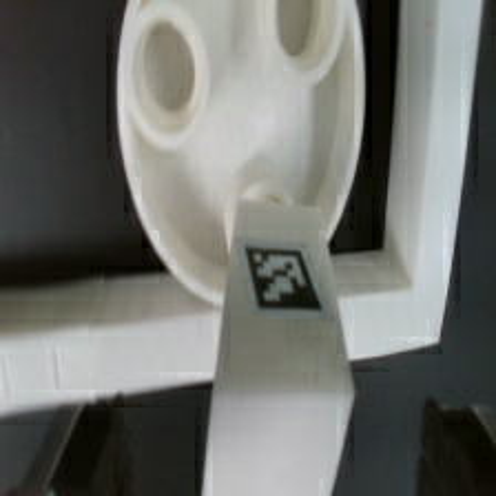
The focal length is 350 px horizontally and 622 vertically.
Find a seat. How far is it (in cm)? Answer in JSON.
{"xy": [222, 100], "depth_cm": 16.2}
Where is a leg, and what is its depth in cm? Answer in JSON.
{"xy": [280, 355], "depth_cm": 8.9}
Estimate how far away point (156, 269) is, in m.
0.182
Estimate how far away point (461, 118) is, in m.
0.161
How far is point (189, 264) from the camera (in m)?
0.159
